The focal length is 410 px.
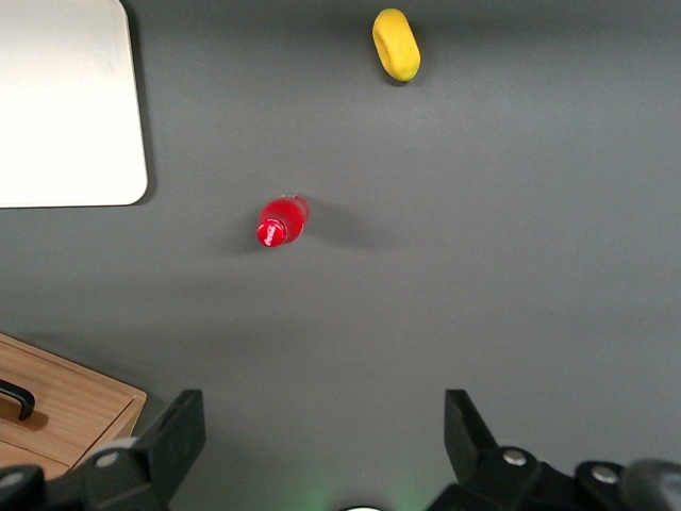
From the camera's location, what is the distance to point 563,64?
56.2 centimetres

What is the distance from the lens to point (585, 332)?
0.656 meters

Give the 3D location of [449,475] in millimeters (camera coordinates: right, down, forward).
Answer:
(180, 378, 702)

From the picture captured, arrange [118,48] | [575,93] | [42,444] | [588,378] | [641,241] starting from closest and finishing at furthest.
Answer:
[42,444]
[118,48]
[575,93]
[641,241]
[588,378]

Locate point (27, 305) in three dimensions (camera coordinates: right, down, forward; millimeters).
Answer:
(-470, 72, 599)

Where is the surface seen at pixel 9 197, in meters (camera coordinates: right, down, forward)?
(-0.466, -0.081, 0.562)

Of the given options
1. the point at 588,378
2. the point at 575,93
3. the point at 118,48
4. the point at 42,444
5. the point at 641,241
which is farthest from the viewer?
the point at 588,378

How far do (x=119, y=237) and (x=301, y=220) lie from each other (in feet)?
0.929

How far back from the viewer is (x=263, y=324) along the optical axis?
24.56 inches

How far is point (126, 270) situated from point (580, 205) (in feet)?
2.226

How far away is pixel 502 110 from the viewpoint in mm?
571

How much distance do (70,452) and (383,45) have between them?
63.5 cm

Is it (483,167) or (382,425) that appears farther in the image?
(382,425)

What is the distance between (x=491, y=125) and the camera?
0.576 metres

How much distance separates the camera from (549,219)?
24.04 inches

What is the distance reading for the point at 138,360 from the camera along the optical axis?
24.68 inches

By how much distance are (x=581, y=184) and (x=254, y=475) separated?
0.693 metres

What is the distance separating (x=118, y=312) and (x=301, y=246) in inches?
11.50

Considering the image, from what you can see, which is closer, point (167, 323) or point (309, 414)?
point (167, 323)

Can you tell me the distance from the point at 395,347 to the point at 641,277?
40.3 centimetres

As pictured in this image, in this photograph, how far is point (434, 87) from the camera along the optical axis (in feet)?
1.839

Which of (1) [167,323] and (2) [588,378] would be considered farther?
(2) [588,378]

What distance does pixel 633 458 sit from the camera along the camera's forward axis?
715mm
